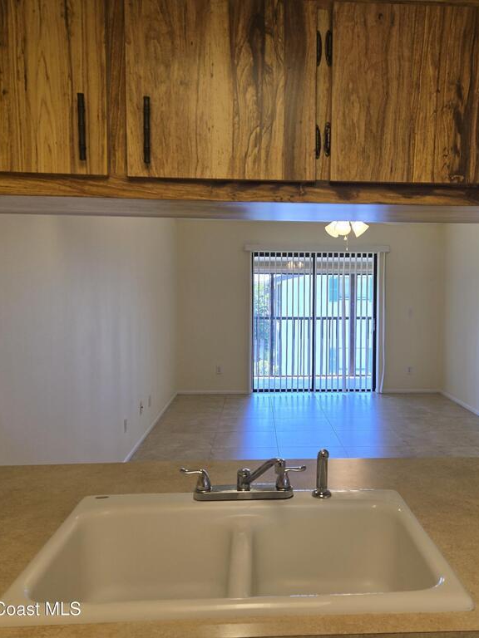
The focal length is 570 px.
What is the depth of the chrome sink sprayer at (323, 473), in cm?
150.7
